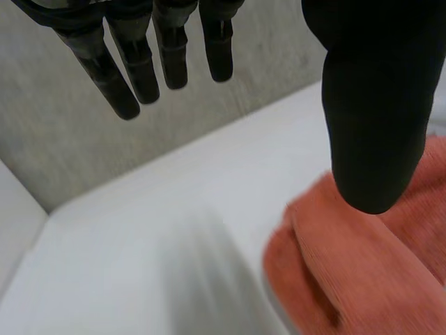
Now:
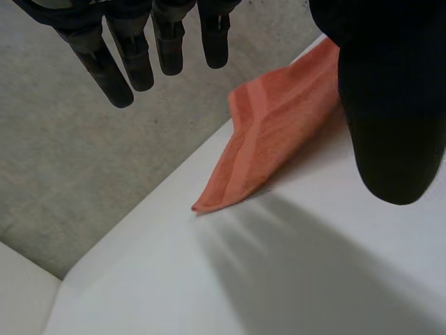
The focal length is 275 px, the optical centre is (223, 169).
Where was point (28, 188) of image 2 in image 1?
[44, 136]
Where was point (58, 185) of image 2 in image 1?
[68, 141]
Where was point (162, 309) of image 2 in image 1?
[130, 252]
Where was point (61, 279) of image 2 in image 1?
[48, 213]
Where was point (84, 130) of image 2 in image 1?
[101, 105]
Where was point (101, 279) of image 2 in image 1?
[86, 223]
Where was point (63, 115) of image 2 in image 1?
[88, 89]
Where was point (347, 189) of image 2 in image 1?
[258, 215]
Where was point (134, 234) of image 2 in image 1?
[118, 197]
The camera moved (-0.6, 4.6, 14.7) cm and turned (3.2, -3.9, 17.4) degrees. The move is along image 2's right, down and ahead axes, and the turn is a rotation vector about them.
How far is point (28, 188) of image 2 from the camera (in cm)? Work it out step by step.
Match in image 1: (44, 136)
Lens distortion: small
Corrected for the turn = (44, 136) rotated by (-3.2, 3.9, -17.4) degrees = (70, 202)
Parallax in x = 70 - 28 = 42 px
Pixels from centre = 70 - 223 = -153 px
Depth = (focal length · move right - pixels from centre · move ahead) / parallax = (275 · (-0.6) - (-153) · 14.7) / 42 = (-165 - (-2249.1)) / 42 = 2084.1 / 42 = 49.6 cm
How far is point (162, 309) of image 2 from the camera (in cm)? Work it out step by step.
Match in image 1: (130, 252)
Lens distortion: small
Corrected for the turn = (130, 252) rotated by (-3.2, 3.9, -17.4) degrees = (180, 289)
Parallax in y = 289 - 309 = -20 px
Pixels from centre = 289 - 169 = 120 px
Depth = (focal length · move down - pixels from centre · move ahead) / parallax = (275 · 4.6 - 120 · 14.7) / (-20) = (1265 - 1764) / (-20) = -499 / (-20) = 24.9 cm
